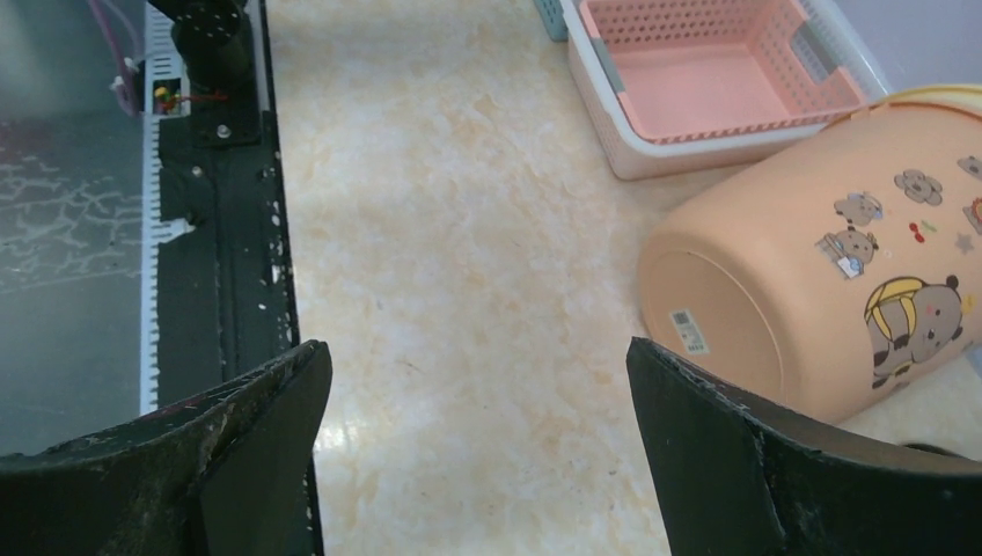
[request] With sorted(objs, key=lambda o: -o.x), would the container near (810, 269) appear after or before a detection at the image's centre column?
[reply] before
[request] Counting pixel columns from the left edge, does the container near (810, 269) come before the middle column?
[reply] no
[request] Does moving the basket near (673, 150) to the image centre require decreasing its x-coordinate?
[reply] yes
